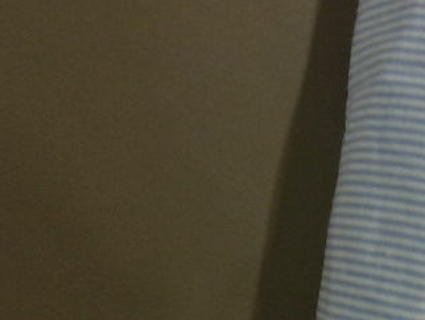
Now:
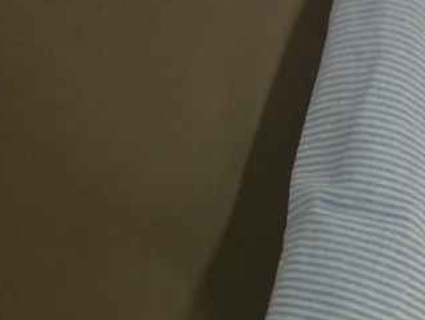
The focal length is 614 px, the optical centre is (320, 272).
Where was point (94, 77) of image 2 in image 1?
out of view
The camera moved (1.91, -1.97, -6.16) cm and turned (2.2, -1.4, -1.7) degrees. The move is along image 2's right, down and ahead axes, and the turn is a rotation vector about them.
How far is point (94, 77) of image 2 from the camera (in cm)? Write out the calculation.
In image 1: out of view, so can't triangulate
Depth ≈ 20.5 cm
